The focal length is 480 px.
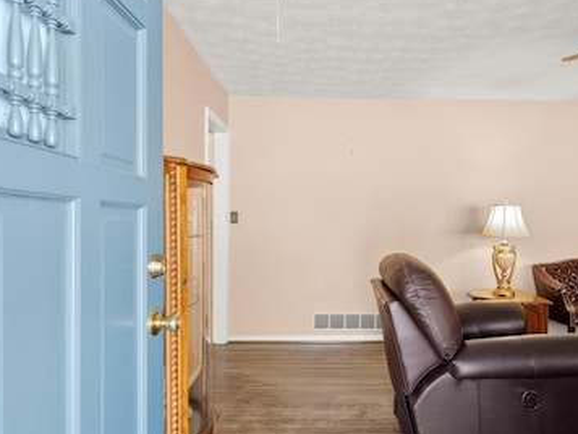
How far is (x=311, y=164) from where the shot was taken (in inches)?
188

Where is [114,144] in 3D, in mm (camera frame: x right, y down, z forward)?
(-333, -139, 967)

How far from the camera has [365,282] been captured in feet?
15.5

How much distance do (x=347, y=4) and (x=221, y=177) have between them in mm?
2377

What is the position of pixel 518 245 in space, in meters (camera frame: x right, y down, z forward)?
(2.33, 0.29, 4.61)

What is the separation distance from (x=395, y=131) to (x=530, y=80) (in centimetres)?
131

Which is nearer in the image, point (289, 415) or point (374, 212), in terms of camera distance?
point (289, 415)

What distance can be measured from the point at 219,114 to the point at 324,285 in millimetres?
1910

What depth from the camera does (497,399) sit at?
6.45 ft

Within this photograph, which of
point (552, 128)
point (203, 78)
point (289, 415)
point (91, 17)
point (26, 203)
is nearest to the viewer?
point (26, 203)

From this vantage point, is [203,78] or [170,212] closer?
[170,212]

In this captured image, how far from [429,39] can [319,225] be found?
7.01ft

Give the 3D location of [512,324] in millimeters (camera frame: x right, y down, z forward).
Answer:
(1301, 625, 2645)

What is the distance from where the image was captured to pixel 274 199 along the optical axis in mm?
4778

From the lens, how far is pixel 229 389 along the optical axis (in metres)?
3.40

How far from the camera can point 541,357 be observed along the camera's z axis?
190 cm

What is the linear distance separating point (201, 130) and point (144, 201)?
2706 millimetres

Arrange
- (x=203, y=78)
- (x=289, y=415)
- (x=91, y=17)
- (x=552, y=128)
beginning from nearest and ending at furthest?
(x=91, y=17), (x=289, y=415), (x=203, y=78), (x=552, y=128)

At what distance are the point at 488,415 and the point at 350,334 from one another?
107 inches

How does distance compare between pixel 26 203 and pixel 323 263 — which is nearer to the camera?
pixel 26 203

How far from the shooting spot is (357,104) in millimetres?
4727

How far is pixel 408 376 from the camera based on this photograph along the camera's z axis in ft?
6.86

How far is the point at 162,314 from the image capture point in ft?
3.94
